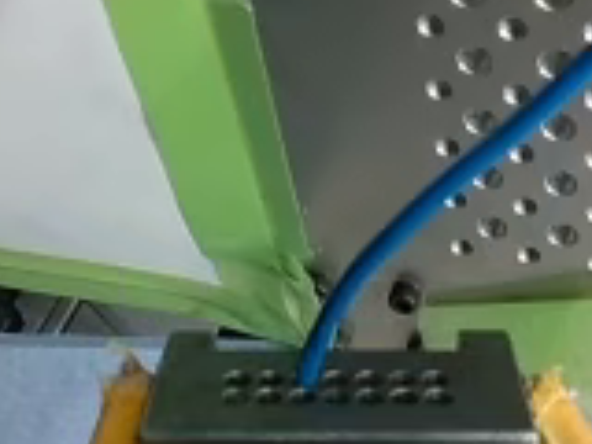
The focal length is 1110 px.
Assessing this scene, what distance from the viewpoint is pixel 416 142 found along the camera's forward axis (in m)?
0.308

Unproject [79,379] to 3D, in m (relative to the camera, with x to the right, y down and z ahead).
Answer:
(-0.084, 0.061, 0.433)

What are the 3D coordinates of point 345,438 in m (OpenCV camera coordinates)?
(0.005, 0.022, 0.114)

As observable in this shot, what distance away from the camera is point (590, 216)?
0.307 m

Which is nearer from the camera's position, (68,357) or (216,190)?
(216,190)

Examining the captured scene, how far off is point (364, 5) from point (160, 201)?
4.70 inches

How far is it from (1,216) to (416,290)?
0.528 ft

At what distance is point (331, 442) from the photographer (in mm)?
114

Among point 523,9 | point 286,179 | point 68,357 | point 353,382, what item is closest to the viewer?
point 353,382

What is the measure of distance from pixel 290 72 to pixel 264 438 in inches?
7.92

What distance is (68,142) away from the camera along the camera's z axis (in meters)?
0.364

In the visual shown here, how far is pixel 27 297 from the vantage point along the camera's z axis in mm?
1005

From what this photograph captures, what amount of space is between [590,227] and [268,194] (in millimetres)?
99

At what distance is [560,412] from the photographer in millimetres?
127

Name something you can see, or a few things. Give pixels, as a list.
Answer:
- thin blue cable (490,157)

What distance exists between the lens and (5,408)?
1.475 ft

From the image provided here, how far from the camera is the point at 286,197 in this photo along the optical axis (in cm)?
34.5

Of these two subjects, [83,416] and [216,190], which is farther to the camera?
[83,416]
